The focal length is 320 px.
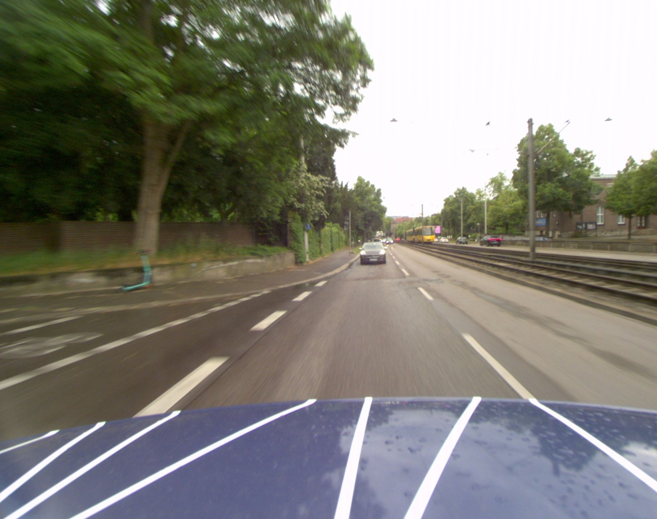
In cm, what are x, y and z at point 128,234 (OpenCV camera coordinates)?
(-808, -111, 1442)

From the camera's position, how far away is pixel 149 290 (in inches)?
432

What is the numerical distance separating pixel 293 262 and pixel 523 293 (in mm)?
12866

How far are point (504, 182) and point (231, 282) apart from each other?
64.7 metres

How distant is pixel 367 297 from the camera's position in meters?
10.0

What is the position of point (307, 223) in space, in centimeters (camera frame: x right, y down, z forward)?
(-119, -244, 2136)

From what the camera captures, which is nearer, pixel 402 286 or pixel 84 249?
pixel 402 286

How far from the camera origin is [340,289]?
11.4m

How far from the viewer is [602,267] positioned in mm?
13677

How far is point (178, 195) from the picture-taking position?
16090mm

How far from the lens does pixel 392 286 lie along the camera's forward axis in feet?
39.3

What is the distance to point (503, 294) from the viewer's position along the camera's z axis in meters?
9.04

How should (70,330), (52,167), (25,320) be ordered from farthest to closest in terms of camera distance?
(52,167)
(25,320)
(70,330)

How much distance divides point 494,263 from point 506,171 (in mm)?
55378

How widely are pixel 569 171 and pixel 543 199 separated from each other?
5.11 meters

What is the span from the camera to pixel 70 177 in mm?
12472

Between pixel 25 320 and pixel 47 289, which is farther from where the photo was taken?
pixel 47 289

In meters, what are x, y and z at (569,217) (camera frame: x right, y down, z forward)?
(34.83, -5.95, 41.63)

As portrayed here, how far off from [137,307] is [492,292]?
9.99 meters

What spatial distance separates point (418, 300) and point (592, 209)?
48.5m

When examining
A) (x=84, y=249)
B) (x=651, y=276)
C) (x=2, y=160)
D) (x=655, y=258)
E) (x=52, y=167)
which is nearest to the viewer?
(x=651, y=276)

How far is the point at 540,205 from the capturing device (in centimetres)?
3748
